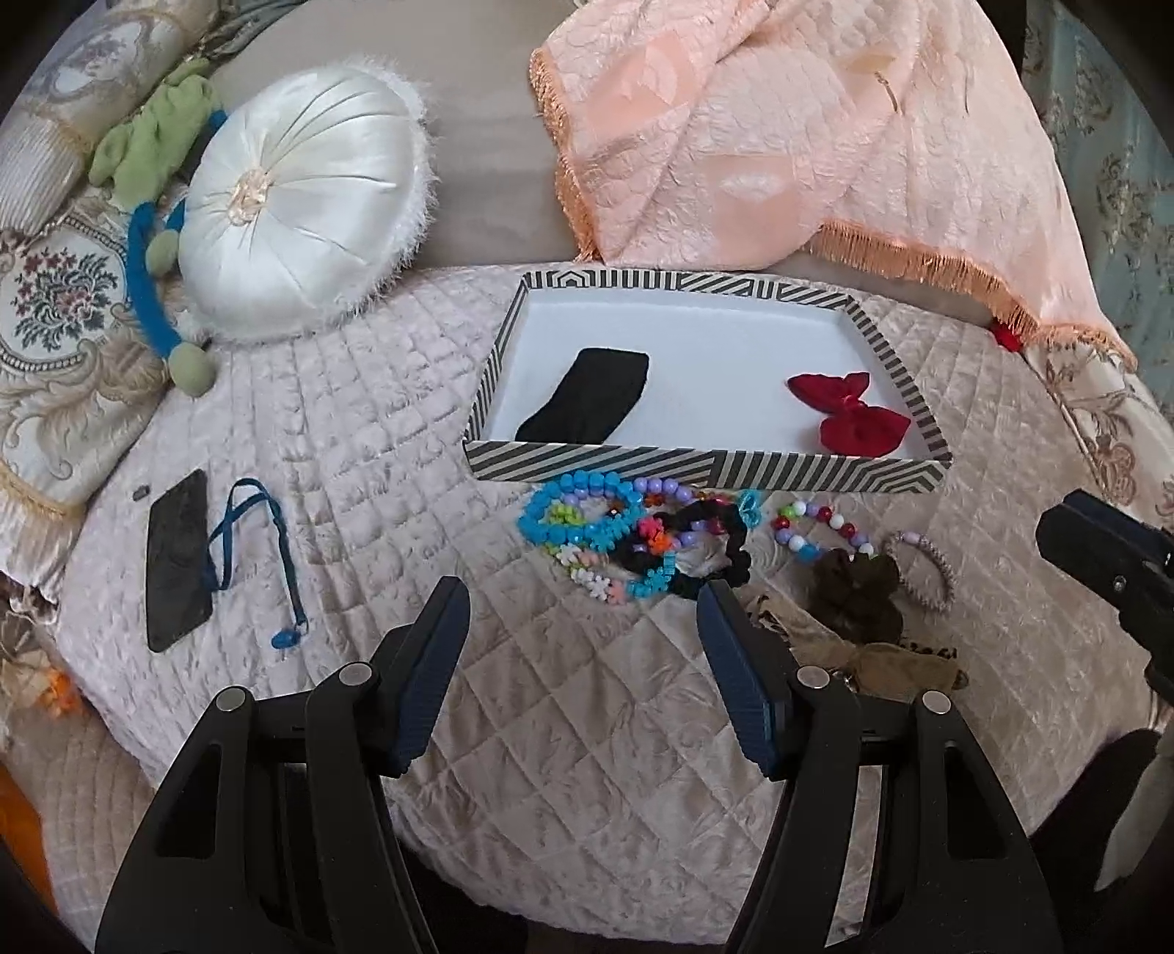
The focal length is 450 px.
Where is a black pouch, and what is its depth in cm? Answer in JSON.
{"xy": [605, 382], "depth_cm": 29.1}
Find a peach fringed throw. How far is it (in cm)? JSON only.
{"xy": [719, 133], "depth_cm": 37.2}
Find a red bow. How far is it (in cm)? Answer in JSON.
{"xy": [858, 428], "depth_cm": 26.9}
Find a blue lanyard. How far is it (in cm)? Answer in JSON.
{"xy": [287, 637], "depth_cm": 20.7}
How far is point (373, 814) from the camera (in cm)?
4.4
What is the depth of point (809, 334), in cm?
38.1
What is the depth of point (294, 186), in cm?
33.9
